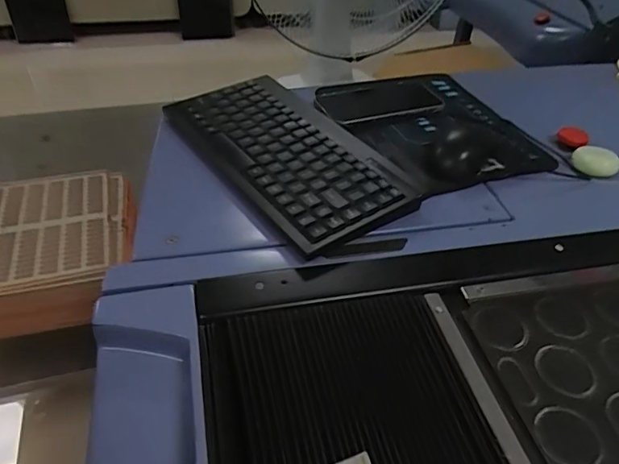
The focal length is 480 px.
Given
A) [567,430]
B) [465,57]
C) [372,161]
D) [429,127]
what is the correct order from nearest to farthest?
[567,430], [372,161], [429,127], [465,57]

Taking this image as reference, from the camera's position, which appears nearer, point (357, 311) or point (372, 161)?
point (357, 311)

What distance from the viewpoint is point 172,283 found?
387 millimetres

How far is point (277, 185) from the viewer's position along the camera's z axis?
18.00 inches

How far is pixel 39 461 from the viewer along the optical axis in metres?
1.295

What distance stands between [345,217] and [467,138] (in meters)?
0.208

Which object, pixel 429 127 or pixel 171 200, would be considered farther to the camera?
pixel 171 200

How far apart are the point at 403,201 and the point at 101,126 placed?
944mm

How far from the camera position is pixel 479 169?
1.725 feet

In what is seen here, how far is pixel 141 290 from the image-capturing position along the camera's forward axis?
382mm

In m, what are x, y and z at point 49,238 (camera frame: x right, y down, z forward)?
(-0.393, 0.010, 0.728)

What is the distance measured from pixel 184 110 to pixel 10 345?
579 millimetres

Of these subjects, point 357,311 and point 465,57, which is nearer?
point 357,311

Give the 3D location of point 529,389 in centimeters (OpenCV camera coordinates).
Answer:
(15.5, 11.1, 33.8)

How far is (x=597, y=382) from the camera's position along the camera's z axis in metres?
0.344

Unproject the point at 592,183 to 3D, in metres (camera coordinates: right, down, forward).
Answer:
(0.315, -0.054, 0.534)

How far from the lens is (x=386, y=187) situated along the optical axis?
1.508ft

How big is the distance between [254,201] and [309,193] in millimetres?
57

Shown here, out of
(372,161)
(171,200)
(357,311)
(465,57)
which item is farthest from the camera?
(465,57)

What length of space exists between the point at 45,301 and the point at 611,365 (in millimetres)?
650

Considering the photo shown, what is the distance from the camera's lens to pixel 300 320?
37.1cm

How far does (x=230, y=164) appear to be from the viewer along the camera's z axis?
492 millimetres

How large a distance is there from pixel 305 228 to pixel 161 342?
14.8cm
